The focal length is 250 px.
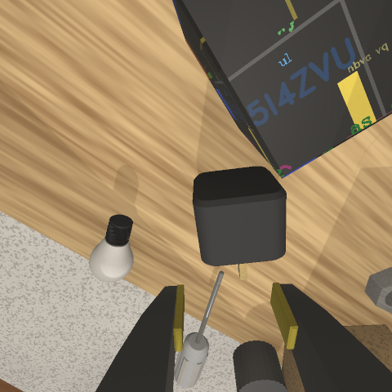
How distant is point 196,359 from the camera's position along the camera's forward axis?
0.19 meters

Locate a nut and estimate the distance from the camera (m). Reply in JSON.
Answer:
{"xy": [387, 283], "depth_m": 0.168}

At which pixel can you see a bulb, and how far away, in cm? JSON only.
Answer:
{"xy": [114, 252], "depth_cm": 14.8}

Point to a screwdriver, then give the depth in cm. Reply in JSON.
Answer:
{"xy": [195, 348], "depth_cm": 18.9}

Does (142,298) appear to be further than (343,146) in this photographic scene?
Yes

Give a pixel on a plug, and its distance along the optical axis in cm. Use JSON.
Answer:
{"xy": [239, 217], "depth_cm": 11.2}

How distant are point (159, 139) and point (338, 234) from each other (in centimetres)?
12.9

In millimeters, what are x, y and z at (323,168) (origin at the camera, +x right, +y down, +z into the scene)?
(75, -16, 148)

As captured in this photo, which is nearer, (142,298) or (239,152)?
(239,152)

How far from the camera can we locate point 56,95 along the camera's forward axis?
0.13m

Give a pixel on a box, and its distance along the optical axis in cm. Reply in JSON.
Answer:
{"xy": [319, 65], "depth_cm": 5.5}

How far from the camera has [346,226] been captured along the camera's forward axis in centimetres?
16.4

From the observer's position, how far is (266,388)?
18.5cm

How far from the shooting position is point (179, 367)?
198 millimetres

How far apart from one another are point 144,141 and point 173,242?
69 millimetres

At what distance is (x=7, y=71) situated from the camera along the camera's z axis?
13.0cm

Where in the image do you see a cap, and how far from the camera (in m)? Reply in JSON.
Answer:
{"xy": [257, 368], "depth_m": 0.188}

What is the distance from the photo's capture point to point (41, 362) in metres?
0.22

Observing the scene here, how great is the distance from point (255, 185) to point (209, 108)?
49 mm

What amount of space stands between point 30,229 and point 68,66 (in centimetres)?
10.6

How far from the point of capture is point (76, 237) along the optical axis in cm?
17.0

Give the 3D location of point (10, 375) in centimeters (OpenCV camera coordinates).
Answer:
(-16.6, 16.1, 23.1)
